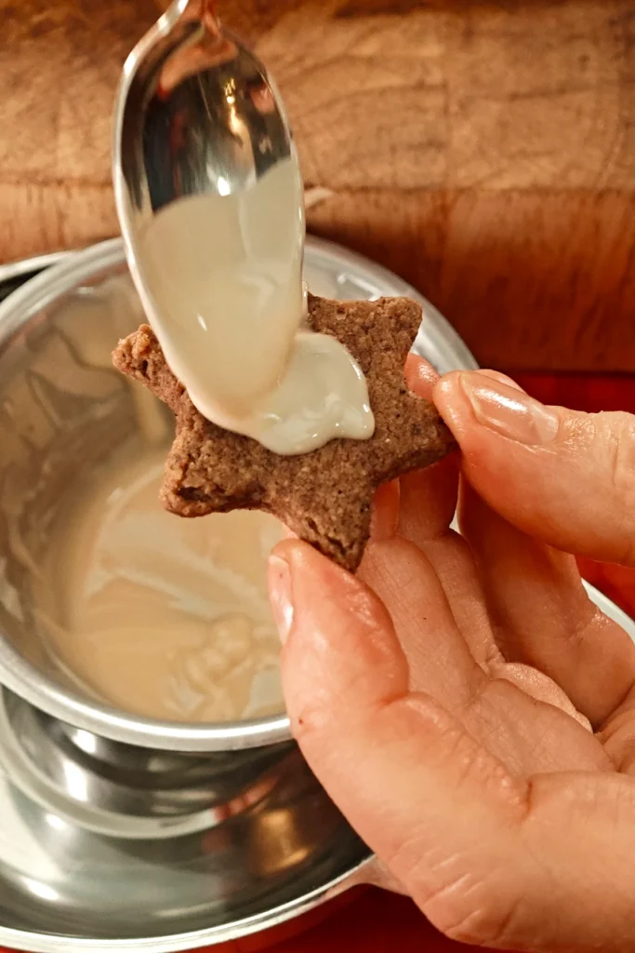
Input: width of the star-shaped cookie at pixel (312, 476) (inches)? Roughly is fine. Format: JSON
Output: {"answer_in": 2}
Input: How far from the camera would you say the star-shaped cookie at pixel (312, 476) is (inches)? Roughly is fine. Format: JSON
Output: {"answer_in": 8}
